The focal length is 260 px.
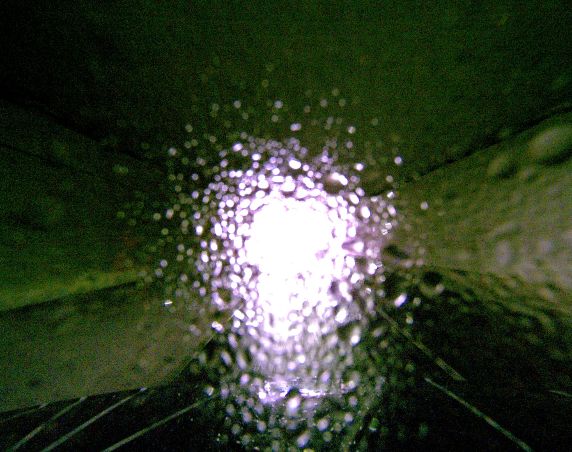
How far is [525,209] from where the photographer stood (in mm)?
8146

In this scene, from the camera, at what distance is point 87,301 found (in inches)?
286

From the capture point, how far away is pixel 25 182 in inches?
255

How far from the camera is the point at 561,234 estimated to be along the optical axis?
272 inches

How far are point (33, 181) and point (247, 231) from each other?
85.3 feet

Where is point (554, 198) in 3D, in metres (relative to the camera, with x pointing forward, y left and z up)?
(7.22, -7.87, 0.79)

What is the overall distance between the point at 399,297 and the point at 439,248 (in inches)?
294

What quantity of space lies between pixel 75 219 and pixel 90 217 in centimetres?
54

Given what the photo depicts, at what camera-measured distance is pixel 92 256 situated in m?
8.22

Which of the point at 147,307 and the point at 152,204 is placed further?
the point at 152,204

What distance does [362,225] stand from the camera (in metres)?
29.5

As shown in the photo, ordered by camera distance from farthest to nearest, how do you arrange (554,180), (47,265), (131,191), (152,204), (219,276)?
1. (219,276)
2. (152,204)
3. (131,191)
4. (554,180)
5. (47,265)

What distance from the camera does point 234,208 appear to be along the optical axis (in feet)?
86.6

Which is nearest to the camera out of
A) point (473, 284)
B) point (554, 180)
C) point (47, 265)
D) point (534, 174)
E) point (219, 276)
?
point (47, 265)

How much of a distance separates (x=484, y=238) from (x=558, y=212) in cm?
296

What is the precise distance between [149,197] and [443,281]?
1274cm

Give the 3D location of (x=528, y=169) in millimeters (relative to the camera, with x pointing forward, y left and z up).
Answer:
(8153, -7911, 1829)

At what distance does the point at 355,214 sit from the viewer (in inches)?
1307

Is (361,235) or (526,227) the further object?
(361,235)

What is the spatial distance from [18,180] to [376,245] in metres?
23.6

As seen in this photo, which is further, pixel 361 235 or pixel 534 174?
pixel 361 235

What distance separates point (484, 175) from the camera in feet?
33.3

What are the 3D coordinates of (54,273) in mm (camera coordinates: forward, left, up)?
(6947, 6094, -1297)
